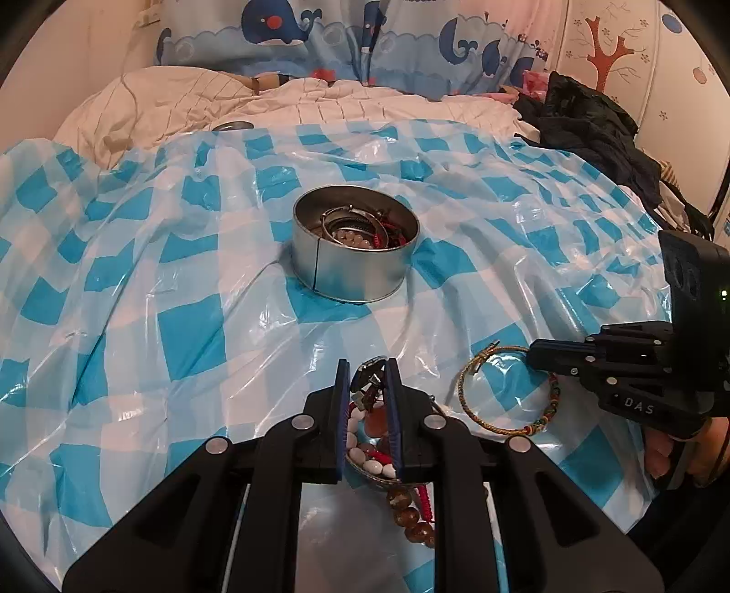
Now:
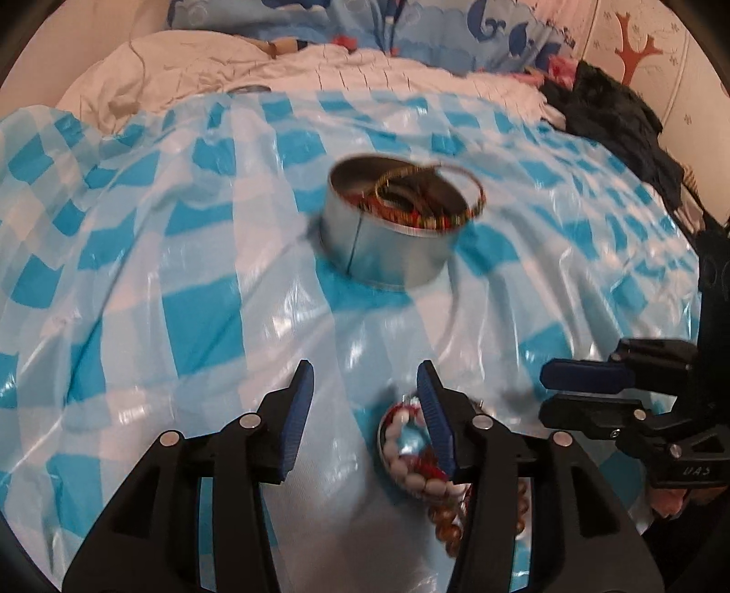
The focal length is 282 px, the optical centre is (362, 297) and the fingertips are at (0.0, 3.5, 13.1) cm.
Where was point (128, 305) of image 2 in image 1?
[129, 321]
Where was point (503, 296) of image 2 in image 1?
[457, 304]
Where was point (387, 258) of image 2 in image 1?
[347, 276]
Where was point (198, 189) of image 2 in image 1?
[187, 223]
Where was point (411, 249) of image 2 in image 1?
[367, 267]
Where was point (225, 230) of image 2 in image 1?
[211, 257]
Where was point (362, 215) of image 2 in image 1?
[319, 241]
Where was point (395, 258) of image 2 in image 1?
[354, 276]
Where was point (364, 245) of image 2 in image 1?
[326, 266]
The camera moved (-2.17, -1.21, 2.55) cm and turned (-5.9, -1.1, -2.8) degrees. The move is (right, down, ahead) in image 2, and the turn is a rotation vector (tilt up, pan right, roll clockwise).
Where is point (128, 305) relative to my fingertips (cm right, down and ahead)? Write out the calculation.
In image 1: (129, 321)
Lens distortion: too large to triangulate
Estimated depth: about 13.9 cm
Right of the camera: about -15.5 cm
Down from the camera: about 0.5 cm
Offset = (right, down, depth) - fingertips = (-15.5, 0.5, 13.9) - (0.0, 3.5, 13.1) = (-15.5, -3.0, 0.8) cm
Between the fingers? no
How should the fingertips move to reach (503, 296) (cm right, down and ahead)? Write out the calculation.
In image 1: (457, 304)
Lens distortion: too large to triangulate
Estimated depth: about 18.1 cm
Right of the camera: about 10.0 cm
Down from the camera: about -0.1 cm
Offset = (right, down, depth) - fingertips = (10.0, -0.1, 18.1) - (0.0, 3.5, 13.1) = (10.0, -3.6, 5.0) cm
Between the fingers? no
